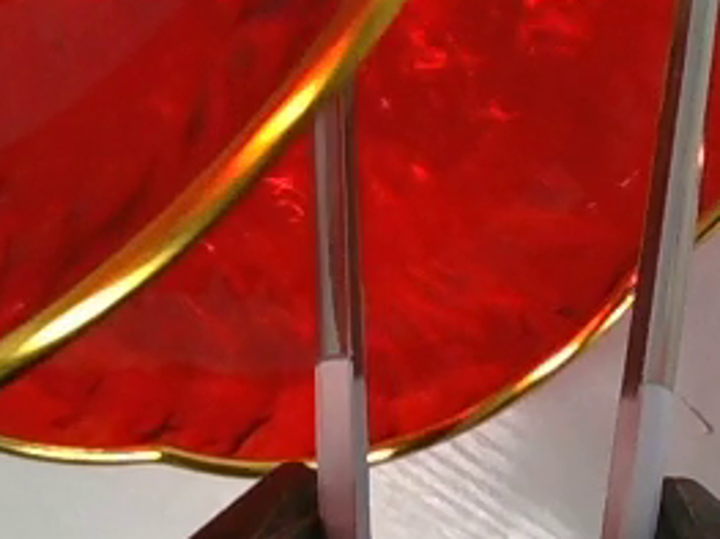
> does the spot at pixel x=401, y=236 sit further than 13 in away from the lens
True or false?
False.
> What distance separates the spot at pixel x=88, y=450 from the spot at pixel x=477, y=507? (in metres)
Approximately 0.073 m.
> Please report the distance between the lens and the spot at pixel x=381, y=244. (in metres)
Approximately 0.190 m.
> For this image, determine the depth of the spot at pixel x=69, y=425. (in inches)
Approximately 7.6 in.
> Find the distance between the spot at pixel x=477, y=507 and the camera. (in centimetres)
Approximately 20.7 cm.
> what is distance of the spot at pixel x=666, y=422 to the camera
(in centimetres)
Approximately 19.2 cm.
